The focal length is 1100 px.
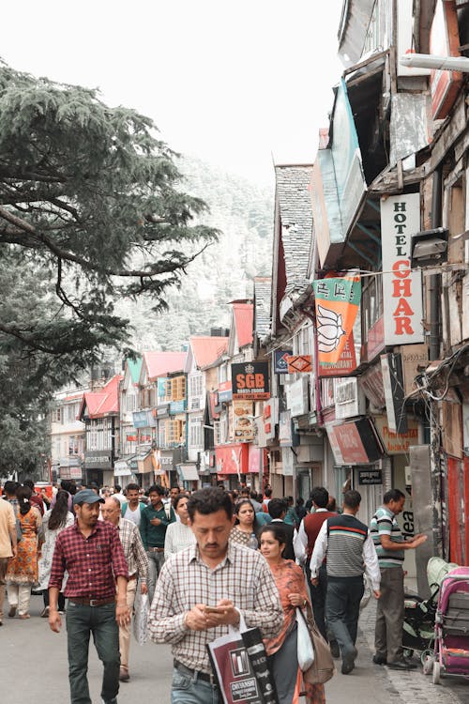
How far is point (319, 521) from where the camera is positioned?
12.2 meters

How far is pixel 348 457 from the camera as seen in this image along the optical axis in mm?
25766

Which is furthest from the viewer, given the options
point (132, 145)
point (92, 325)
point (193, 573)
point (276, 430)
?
point (276, 430)

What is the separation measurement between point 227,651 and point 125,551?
5.57 meters

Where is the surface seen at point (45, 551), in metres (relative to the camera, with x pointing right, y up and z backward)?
(-2.51, -2.65, -14.66)

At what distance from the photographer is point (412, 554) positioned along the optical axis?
22.7 metres

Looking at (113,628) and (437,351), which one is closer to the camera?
(113,628)

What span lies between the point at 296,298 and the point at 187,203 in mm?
12502

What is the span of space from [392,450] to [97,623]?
13957 mm

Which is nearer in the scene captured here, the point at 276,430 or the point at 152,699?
the point at 152,699

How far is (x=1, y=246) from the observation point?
23.5m

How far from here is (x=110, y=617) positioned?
326 inches

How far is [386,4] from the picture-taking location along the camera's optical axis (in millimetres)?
19609

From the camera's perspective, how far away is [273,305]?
133 ft

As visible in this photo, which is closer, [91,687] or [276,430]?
[91,687]

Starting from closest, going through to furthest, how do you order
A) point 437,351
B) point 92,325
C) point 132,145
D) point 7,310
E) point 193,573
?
point 193,573, point 437,351, point 132,145, point 92,325, point 7,310

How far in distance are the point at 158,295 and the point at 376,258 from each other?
4566mm

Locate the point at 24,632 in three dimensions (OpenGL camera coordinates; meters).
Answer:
(-2.73, -3.65, -14.38)

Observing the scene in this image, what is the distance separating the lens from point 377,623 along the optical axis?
11.7m

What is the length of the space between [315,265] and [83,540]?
2184 centimetres

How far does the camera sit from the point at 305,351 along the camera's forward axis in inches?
1412

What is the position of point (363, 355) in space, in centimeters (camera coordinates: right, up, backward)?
(273, -7, -2331)

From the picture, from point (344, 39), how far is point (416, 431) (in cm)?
1035
